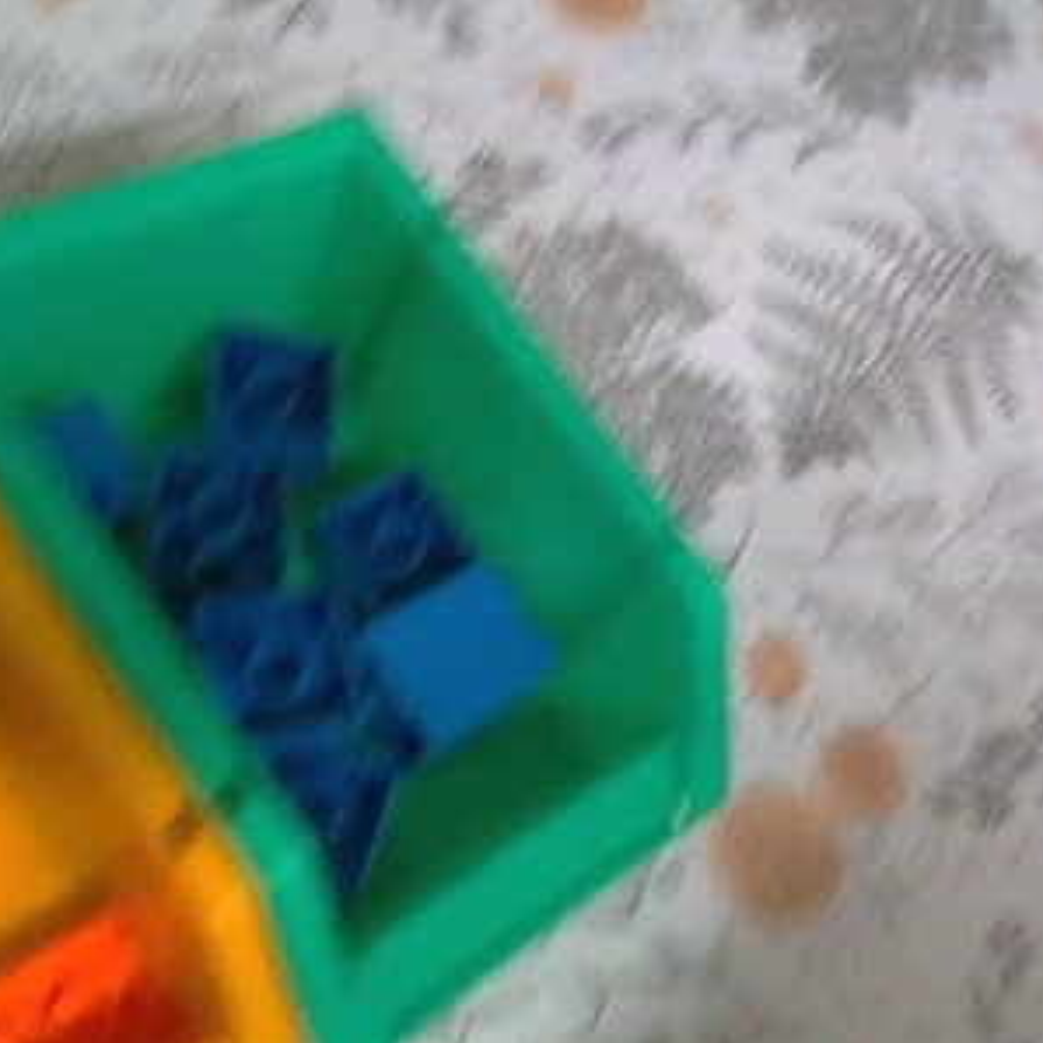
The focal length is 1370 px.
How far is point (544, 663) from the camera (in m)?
0.327
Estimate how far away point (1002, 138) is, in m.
0.528
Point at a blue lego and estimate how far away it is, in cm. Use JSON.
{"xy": [460, 649], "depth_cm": 31.9}
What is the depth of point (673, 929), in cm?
35.2
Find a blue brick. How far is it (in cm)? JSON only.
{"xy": [390, 544], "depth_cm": 34.1}
